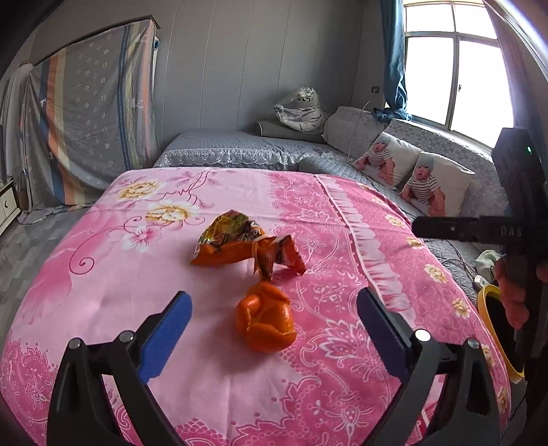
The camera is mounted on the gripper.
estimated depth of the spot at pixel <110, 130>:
1.21 m
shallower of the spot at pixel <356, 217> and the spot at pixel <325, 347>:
The spot at pixel <325, 347>
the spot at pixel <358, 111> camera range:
1.72 m
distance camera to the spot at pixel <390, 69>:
1.25 m
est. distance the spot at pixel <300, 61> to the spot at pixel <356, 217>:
2.33 m
